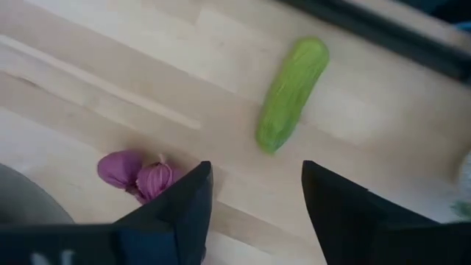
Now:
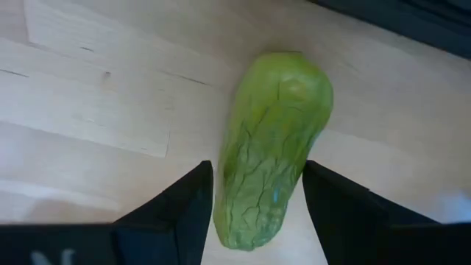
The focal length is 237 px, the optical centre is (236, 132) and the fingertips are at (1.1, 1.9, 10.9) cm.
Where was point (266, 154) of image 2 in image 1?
[293, 79]
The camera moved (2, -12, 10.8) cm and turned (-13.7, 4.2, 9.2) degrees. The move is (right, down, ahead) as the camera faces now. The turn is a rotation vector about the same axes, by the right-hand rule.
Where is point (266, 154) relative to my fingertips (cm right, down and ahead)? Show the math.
In image 1: (293, 79)
Lens distortion: small
Without the rotation = (293, 79) rotated by (13.7, -4.2, -9.2) degrees = (265, 8)
Parallax in y = 8 - 154 = -146 px
Pixels from centre = 8 - 132 = -124 px
Depth = (focal length * move down - pixels from centre * move ahead) / parallax = (237 * (-12) - (-124) * 10.8) / (-146) = (-2844 - (-1339.2)) / (-146) = -1504.8 / (-146) = 10.3 cm
Right of the camera = (x - centre x) * depth / focal length = (266 - 236) * 10.3 / 237 = 1.3 cm
Down from the camera = (y - centre y) * depth / focal length = (154 - 132) * 10.3 / 237 = 1.0 cm
From the fingertips = (right, down, depth) - fingertips = (1.3, 1.0, 10.3) - (1.1, 1.9, 10.9) = (0.2, -0.9, -0.6) cm
Would the fingertips close on that exact spot? maybe
